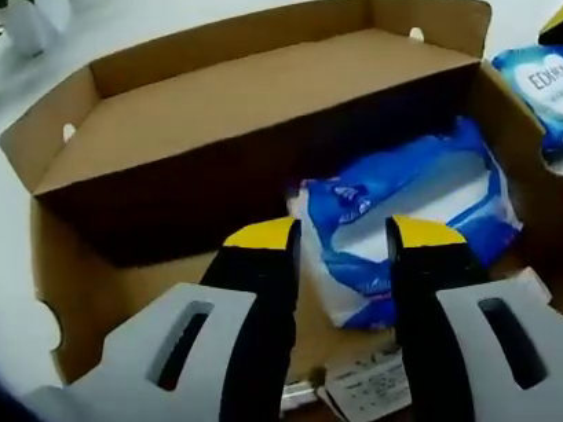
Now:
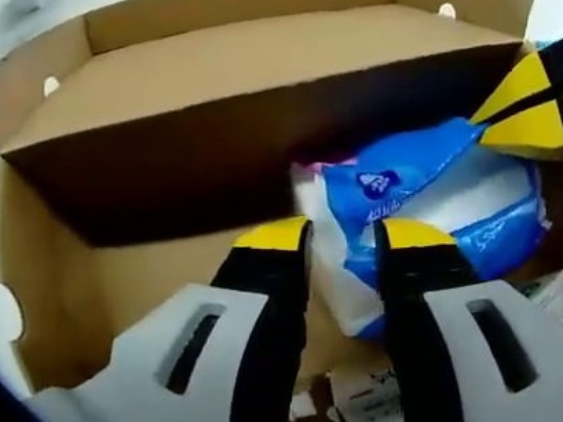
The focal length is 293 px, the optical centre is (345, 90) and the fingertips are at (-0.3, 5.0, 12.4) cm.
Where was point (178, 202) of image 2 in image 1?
[189, 224]
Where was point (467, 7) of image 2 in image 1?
[433, 31]
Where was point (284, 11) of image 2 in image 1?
[270, 47]
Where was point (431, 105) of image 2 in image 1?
[403, 126]
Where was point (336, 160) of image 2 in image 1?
[321, 178]
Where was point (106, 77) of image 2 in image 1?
[117, 121]
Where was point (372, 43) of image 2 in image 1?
[351, 74]
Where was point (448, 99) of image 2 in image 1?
[418, 119]
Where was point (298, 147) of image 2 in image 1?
[284, 172]
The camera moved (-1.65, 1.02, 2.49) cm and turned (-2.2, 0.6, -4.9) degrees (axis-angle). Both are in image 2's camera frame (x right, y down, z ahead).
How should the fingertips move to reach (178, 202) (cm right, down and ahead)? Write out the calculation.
Match in image 1: (189, 224)
Lens distortion: too large to triangulate
Depth by eye ~ 13.1 cm
Right of the camera ~ -9.1 cm
Down from the camera ~ 6.1 cm
Offset = (right, down, depth) - fingertips = (-9.1, 6.1, 13.1) - (-0.3, 5.0, 12.4) = (-8.8, 1.1, 0.7) cm
Would the fingertips close on that exact spot? no
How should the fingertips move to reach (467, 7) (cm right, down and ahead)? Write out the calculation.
Match in image 1: (433, 31)
Lens distortion: too large to triangulate
Depth by eye ~ 18.9 cm
Right of the camera ~ 8.6 cm
Down from the camera ~ -5.9 cm
Offset = (right, down, depth) - fingertips = (8.6, -5.9, 18.9) - (-0.3, 5.0, 12.4) = (8.9, -10.9, 6.5) cm
Would the fingertips close on that exact spot? no
